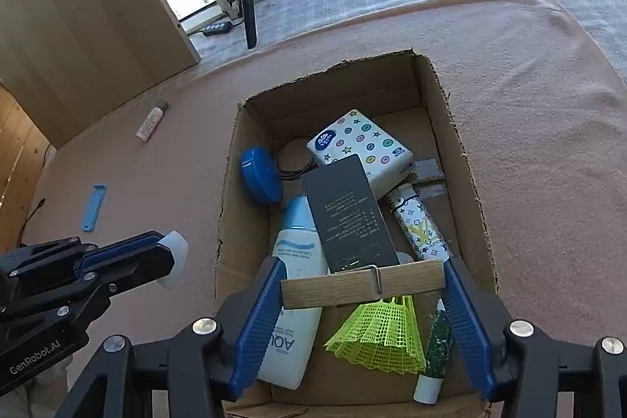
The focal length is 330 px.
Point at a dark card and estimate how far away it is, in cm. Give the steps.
Pixel: (347, 219)
Edge pixels: (316, 229), (379, 208)
Size in the image = sqrt((379 - 316)**2 + (229 - 208)**2) = 66 px
True size ~ 4.8 cm
Distance = focal length * true size / size in the image = 330 * 4.8 / 66 = 24.0 cm
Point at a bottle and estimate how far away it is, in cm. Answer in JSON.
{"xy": [294, 262], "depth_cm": 21.8}
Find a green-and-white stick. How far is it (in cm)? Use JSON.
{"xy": [434, 351], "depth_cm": 17.6}
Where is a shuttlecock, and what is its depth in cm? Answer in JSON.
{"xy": [381, 335], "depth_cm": 16.3}
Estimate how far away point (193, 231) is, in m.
0.302
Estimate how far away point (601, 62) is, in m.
0.257
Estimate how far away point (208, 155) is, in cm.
34.6
